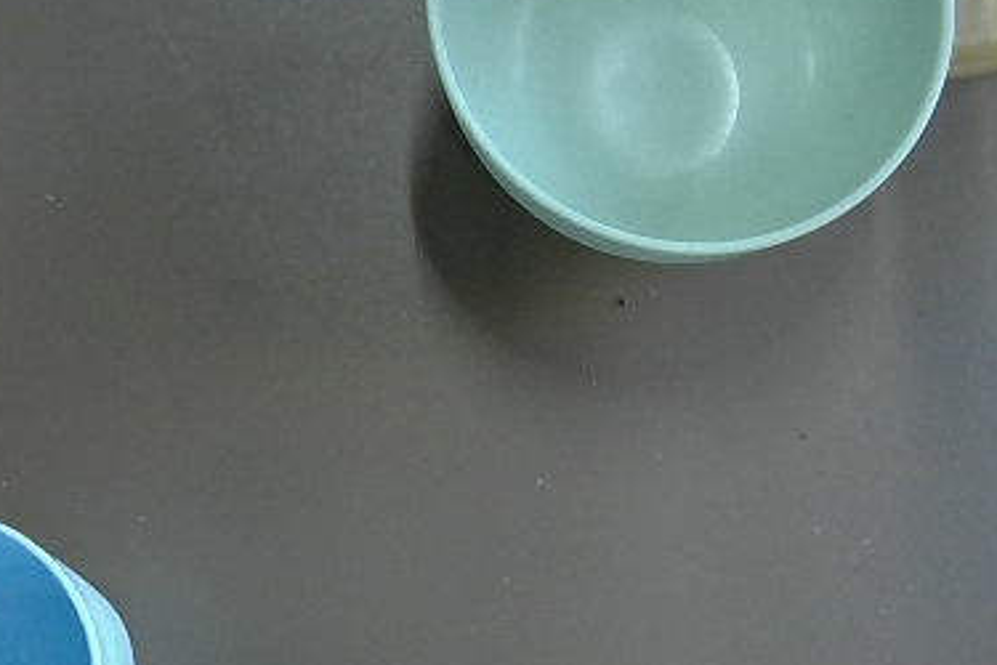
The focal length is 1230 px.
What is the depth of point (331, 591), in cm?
35.1
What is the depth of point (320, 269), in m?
0.360
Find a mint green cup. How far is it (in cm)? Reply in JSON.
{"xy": [689, 62], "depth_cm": 35.8}
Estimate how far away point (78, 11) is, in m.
0.365
